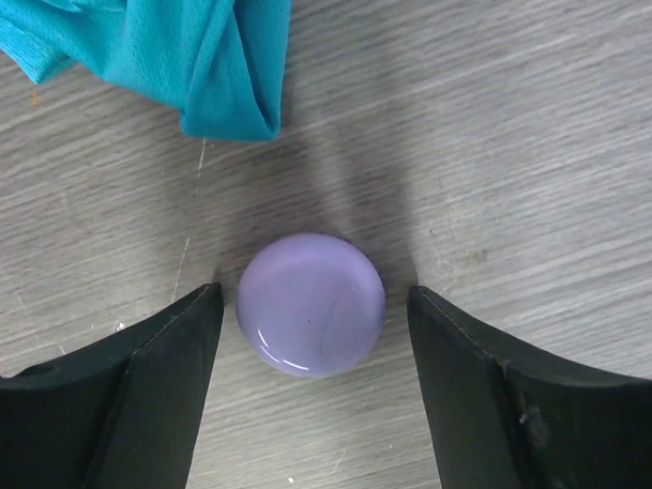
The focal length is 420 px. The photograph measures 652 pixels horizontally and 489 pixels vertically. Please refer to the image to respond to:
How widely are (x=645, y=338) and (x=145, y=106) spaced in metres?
0.20

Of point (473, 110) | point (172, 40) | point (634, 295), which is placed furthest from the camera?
point (634, 295)

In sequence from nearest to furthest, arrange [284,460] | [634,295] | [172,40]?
1. [172,40]
2. [634,295]
3. [284,460]

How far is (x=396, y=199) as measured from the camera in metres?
0.14

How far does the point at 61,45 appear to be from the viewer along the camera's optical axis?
10.5cm

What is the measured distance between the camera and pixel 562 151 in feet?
0.45

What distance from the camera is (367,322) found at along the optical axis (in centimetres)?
13.2

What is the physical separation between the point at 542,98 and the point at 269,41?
8.8 cm

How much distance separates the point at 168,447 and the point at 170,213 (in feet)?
0.24

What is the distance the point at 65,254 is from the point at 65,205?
18 mm

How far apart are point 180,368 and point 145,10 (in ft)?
0.28

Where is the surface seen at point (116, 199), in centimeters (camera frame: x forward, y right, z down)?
(14.0, -7.1, -1.5)

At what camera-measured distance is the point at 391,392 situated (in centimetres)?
16.5

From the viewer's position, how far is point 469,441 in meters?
0.09

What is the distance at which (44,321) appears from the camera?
15.4 centimetres

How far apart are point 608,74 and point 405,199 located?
0.07 m

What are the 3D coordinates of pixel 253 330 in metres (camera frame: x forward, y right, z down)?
(0.136, -0.024, 0.028)

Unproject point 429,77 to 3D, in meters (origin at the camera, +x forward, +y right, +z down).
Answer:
(0.130, 0.032, -0.052)

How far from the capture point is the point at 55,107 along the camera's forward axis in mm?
130

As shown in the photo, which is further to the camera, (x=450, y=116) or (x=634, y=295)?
(x=634, y=295)

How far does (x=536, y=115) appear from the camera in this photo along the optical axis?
5.27 inches

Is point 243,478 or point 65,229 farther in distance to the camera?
point 243,478
